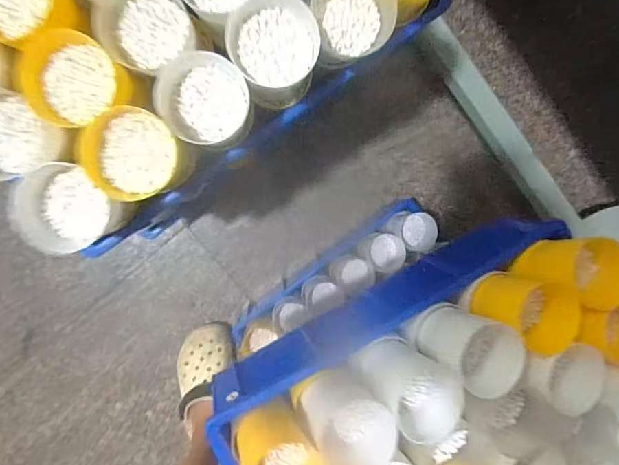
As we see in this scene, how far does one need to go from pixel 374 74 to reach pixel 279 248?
37.5cm

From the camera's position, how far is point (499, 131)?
2.351 feet

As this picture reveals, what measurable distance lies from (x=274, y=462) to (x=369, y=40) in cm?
35.3

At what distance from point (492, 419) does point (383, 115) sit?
585mm

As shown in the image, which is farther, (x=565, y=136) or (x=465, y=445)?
(x=565, y=136)

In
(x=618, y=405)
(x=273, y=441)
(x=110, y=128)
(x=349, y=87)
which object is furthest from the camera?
(x=349, y=87)

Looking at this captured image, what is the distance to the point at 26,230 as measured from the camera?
321mm

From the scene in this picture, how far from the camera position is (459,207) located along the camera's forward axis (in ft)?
2.873

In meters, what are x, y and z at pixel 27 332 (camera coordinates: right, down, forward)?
(-0.529, 0.186, 0.848)

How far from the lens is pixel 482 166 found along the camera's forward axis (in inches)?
34.33

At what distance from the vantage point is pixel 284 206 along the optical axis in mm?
863

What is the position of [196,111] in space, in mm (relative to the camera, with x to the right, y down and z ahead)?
(-85, -92, 333)

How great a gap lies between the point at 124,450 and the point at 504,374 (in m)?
0.785

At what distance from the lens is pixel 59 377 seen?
872mm

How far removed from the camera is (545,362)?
40.2 cm

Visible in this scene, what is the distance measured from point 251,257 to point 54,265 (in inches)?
14.10

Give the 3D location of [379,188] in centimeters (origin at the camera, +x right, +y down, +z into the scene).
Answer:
(13.7, -8.8, 87.1)

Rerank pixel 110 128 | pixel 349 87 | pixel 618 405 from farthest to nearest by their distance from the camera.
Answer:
pixel 349 87, pixel 618 405, pixel 110 128

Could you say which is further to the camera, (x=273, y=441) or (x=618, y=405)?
(x=618, y=405)

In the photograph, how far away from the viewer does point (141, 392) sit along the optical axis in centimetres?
88.0

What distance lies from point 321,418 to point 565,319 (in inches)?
9.16

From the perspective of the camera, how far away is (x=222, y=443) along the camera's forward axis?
1.324ft

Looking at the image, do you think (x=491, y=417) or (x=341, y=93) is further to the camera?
(x=341, y=93)
